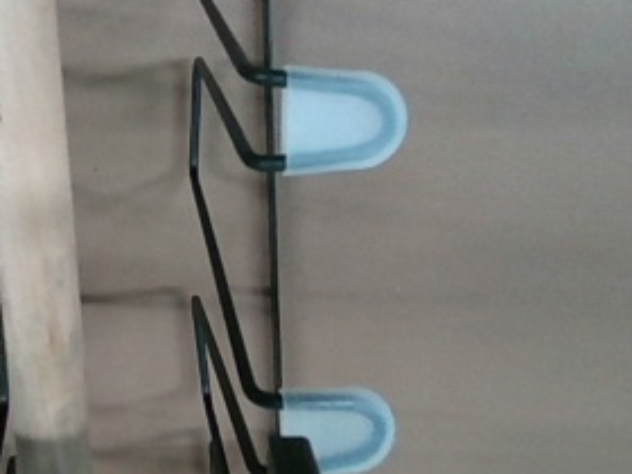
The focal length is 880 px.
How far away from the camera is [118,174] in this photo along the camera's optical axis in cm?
31.2

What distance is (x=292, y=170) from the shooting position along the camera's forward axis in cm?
17.3

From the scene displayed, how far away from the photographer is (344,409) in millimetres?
192

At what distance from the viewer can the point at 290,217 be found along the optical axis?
0.330 metres

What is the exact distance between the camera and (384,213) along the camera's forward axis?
0.337 m

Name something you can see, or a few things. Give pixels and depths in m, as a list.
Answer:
- rod (23, 163): 0.134 m

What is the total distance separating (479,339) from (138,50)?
0.174 meters

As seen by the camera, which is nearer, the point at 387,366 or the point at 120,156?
the point at 120,156

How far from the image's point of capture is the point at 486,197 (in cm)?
34.2

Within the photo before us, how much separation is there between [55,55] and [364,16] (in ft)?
0.635

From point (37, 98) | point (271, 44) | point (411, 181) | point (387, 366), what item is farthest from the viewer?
point (387, 366)

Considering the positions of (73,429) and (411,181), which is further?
(411,181)

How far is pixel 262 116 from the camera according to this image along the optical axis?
316 mm

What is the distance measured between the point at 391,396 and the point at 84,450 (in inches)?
8.65

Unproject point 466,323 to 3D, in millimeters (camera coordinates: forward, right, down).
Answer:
(358, 57, 33)

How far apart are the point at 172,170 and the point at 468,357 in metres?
0.139

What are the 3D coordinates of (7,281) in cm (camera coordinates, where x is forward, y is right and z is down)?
(14.1, -5.1, 0.8)

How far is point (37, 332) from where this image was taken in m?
0.143
